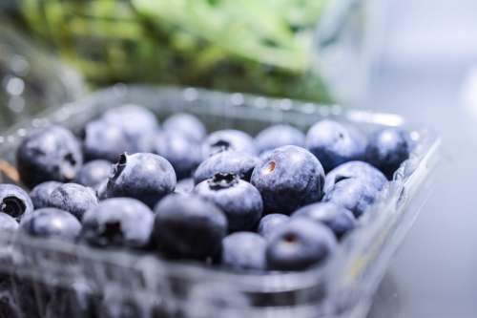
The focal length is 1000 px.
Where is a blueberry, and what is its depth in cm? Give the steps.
Position in the image: (288, 179)
Endpoints: (253, 184), (323, 172)
Size in pixels = √((323 − 253)² + (184 − 172)²) = 71 px
Real size ≈ 1.6 cm
Depth = focal length × real size / size in pixels = 1000 × 1.6 / 71 = 22.5 cm
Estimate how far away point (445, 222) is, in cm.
27.3
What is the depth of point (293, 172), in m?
0.222
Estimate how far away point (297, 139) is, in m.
0.261
